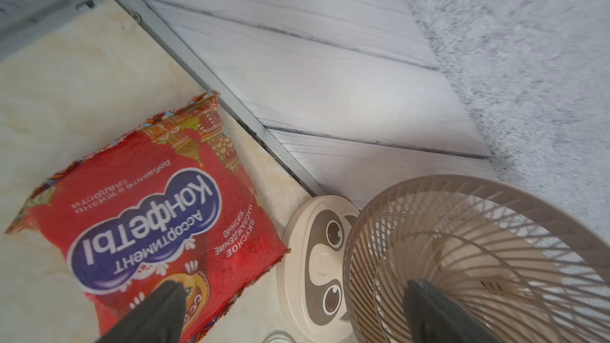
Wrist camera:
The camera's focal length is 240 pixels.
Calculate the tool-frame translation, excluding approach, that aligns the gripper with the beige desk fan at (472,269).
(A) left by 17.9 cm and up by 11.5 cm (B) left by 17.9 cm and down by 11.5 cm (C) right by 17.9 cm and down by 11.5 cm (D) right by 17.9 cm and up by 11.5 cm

C

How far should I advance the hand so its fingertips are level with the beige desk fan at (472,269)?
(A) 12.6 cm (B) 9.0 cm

B

